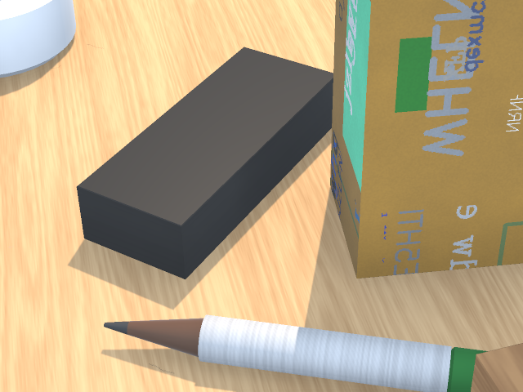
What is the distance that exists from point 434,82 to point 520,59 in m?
0.028

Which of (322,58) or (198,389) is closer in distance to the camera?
(198,389)

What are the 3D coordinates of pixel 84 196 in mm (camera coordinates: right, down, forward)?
(-64, 0, 397)

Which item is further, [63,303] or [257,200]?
[257,200]

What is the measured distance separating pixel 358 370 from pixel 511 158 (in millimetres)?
89

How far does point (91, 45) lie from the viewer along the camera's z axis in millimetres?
526

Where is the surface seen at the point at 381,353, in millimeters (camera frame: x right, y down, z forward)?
(37, 49, 343)

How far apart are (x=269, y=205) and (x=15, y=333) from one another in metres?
0.110

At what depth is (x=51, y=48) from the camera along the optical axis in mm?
507

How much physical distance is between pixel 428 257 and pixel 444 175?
0.036 m

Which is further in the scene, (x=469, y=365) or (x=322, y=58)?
(x=322, y=58)

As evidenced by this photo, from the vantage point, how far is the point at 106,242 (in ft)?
1.329

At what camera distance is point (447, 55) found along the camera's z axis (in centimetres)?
33.9

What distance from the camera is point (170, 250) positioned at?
38.8cm

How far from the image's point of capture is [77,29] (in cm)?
53.9

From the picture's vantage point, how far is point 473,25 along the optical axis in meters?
0.333

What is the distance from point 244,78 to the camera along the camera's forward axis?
453 millimetres
